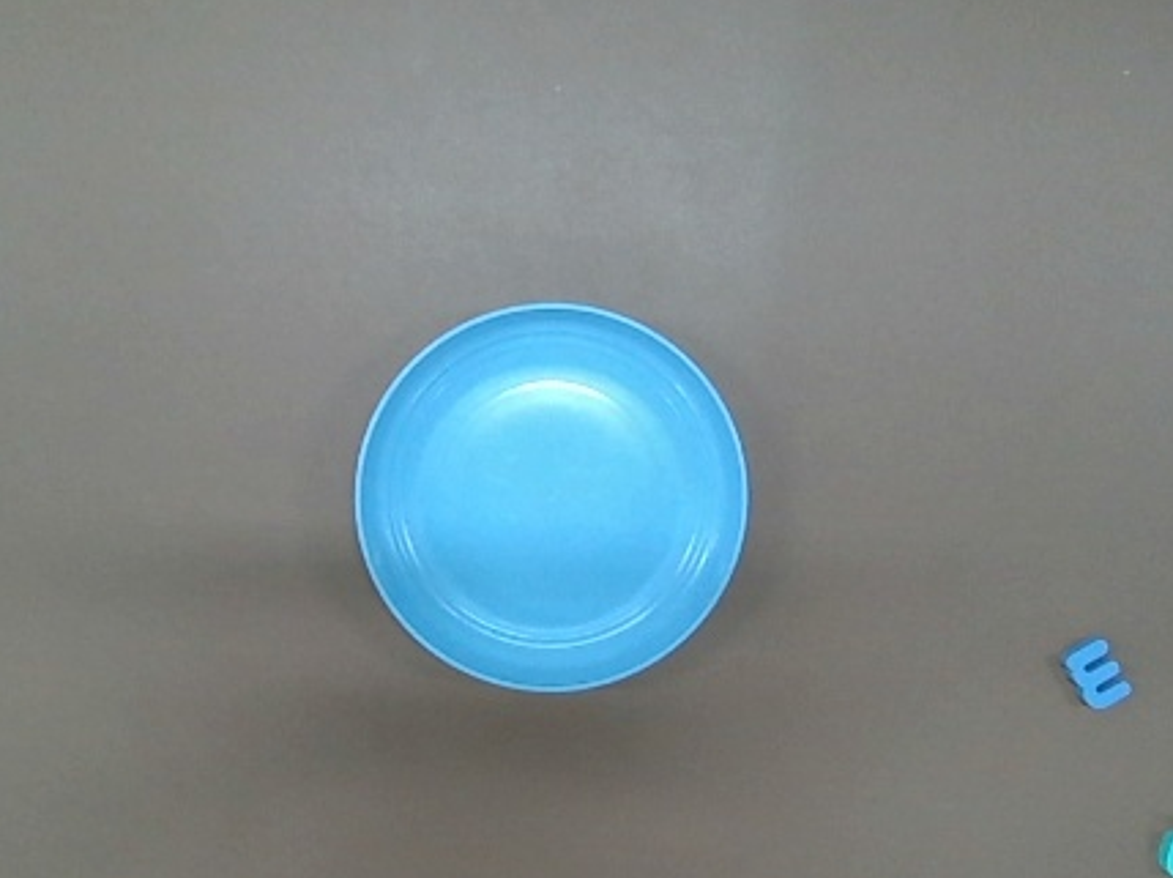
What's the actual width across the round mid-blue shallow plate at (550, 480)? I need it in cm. 19.6 centimetres
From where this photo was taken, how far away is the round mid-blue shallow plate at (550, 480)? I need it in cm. 55.0 centimetres
